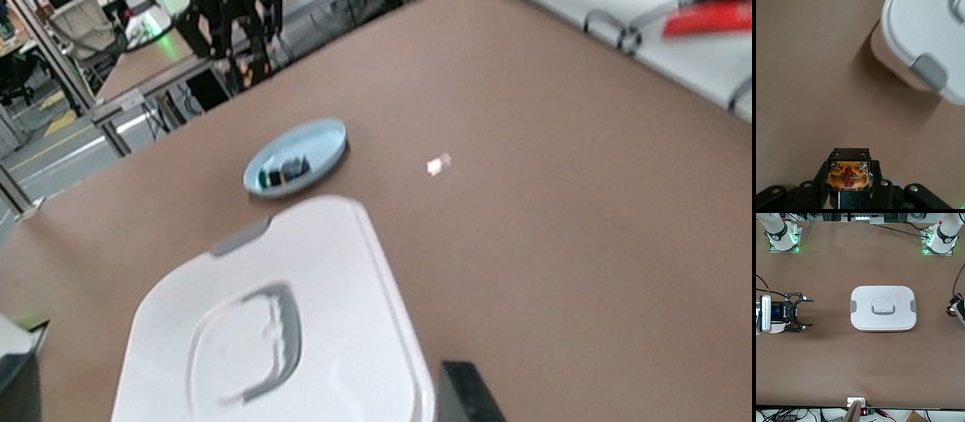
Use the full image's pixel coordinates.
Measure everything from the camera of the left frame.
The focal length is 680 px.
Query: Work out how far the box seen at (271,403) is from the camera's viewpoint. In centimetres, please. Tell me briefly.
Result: Roughly 43.9 cm from the viewpoint.
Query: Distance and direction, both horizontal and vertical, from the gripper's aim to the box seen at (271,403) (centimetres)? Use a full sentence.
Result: Move 0.0 cm to the right and 15.1 cm down to align with the box seen at (271,403).
